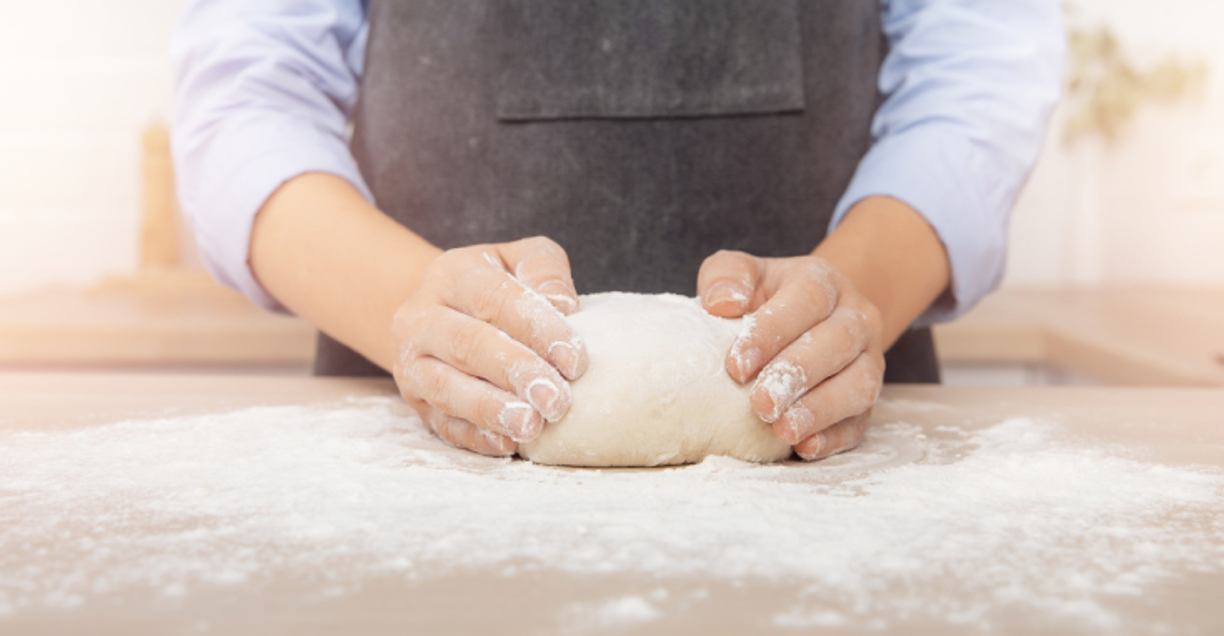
Q: Depth to the dough, please. (Unit: centimeters) Just the number.
A: 72.5
